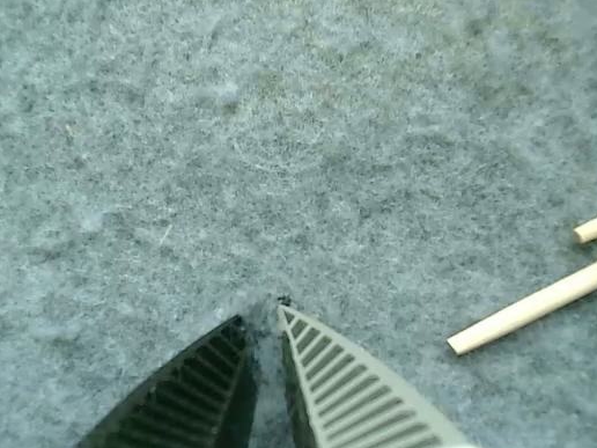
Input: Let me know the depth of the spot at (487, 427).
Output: The depth is 127mm.
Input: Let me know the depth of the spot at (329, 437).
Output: The depth is 85mm.
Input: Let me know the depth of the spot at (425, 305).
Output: The depth is 131mm.
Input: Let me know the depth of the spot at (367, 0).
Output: The depth is 139mm.
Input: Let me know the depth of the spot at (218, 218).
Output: The depth is 136mm.
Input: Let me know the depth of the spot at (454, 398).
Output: The depth is 128mm.
